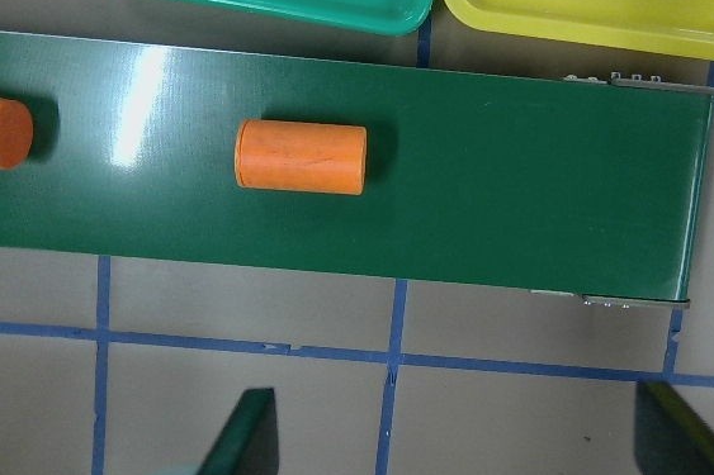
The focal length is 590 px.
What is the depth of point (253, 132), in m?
0.384
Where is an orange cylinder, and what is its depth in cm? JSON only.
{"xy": [294, 156], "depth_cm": 37.9}
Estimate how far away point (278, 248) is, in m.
0.422
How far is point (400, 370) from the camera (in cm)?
50.8
